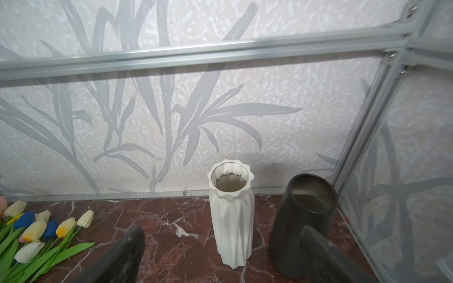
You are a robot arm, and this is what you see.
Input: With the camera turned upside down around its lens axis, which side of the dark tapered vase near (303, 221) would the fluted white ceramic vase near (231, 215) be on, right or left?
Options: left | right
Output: right
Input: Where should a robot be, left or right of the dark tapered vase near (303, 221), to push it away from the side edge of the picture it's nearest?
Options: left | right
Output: right
